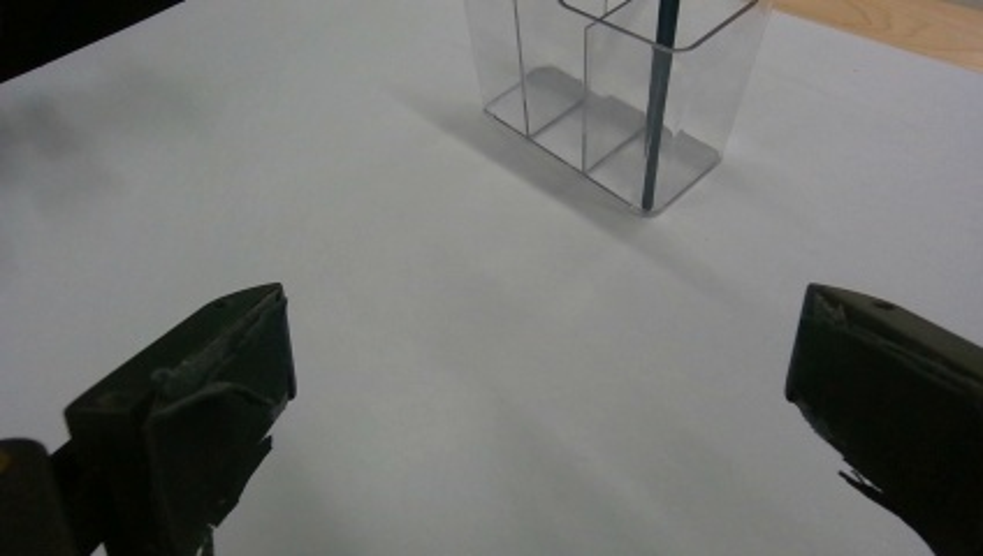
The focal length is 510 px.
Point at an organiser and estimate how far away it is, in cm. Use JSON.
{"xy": [603, 105], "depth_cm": 21.1}
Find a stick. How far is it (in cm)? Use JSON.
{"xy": [657, 105], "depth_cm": 18.9}
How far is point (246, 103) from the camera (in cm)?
33.8
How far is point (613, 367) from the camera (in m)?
0.200
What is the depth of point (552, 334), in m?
0.211
